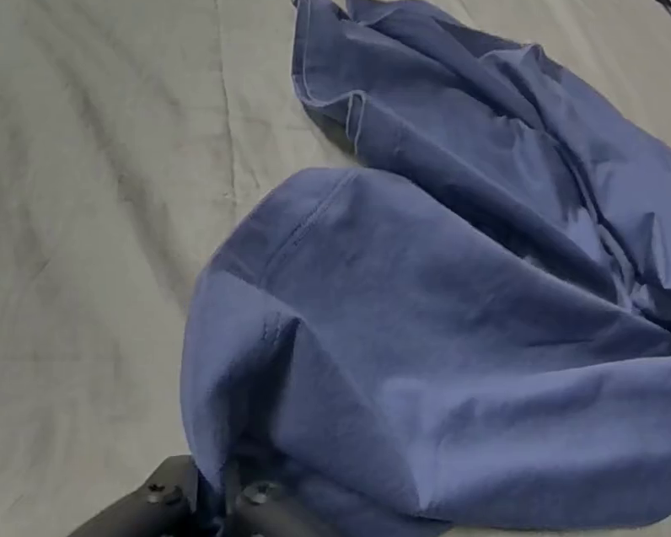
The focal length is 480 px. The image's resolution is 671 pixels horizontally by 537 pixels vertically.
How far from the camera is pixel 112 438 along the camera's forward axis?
0.455ft

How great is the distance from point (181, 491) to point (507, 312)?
0.461 ft

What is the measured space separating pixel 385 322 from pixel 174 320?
0.077 meters

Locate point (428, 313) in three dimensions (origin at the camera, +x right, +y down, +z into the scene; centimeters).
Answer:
(3.5, 1.7, 18.0)

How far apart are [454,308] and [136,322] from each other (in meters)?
0.119

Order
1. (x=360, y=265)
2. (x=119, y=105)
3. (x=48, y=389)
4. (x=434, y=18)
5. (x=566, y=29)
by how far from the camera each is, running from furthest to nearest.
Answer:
(x=566, y=29)
(x=434, y=18)
(x=119, y=105)
(x=360, y=265)
(x=48, y=389)

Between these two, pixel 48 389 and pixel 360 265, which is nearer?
pixel 48 389

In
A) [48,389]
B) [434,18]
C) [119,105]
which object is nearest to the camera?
[48,389]

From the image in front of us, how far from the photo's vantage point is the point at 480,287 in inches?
7.16

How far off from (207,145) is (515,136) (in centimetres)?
17.8

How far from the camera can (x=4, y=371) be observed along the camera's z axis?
5.29 inches

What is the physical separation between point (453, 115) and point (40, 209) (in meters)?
0.219

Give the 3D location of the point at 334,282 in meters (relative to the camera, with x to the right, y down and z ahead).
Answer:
(0.000, 0.005, 0.175)

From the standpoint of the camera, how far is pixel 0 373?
0.133 m

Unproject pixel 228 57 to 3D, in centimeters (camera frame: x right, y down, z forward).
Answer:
(-5.6, -11.9, 24.8)

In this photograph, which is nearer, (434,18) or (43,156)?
(43,156)

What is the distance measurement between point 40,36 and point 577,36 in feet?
1.652

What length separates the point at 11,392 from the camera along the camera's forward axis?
13.2 cm

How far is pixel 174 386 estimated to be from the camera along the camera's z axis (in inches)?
6.05

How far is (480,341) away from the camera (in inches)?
7.23

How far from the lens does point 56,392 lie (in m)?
0.138

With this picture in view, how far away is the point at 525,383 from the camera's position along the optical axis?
0.580ft

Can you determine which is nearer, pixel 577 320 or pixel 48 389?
pixel 48 389
